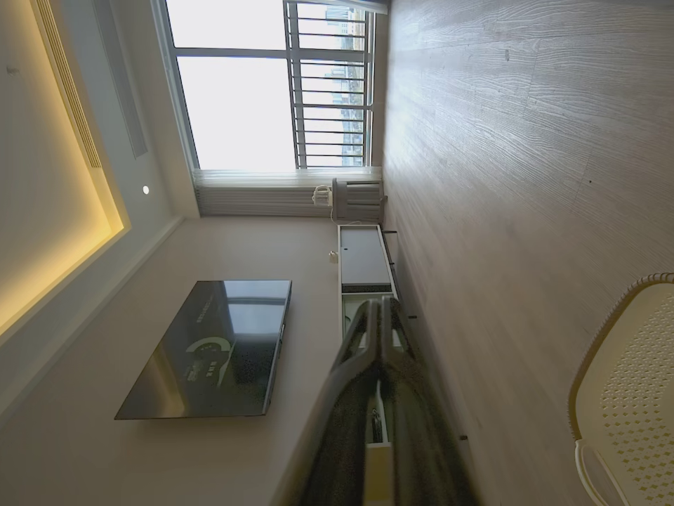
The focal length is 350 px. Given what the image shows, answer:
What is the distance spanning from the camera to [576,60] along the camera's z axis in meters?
0.642

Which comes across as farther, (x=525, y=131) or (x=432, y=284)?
(x=432, y=284)

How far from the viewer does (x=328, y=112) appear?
3822mm

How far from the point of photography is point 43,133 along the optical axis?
2827mm

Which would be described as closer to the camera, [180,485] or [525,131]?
[525,131]

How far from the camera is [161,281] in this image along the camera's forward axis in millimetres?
3137

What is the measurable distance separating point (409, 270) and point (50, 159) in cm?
288.2

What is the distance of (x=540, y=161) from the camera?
0.781 meters

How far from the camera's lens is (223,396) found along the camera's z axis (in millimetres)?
1948

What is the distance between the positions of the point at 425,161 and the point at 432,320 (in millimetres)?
887

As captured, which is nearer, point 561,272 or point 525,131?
point 561,272

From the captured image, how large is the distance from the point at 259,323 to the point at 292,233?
1408mm

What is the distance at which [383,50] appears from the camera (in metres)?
3.242

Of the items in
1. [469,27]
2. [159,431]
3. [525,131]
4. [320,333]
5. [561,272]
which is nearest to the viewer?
[561,272]

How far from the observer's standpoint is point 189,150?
418.2 centimetres

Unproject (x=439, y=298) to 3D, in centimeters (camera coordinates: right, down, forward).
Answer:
(52.1, 23.3, 172.5)

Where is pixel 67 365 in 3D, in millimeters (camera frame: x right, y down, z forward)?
(-1735, 731, 2415)

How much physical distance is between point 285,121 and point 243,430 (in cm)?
319.9

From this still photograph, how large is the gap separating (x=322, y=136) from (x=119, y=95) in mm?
1980

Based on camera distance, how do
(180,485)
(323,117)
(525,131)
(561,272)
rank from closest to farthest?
1. (561,272)
2. (525,131)
3. (180,485)
4. (323,117)

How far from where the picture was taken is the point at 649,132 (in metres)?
0.480

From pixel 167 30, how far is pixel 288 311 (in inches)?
126.85

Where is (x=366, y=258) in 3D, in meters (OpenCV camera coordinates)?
(0.208, 0.039, 2.373)
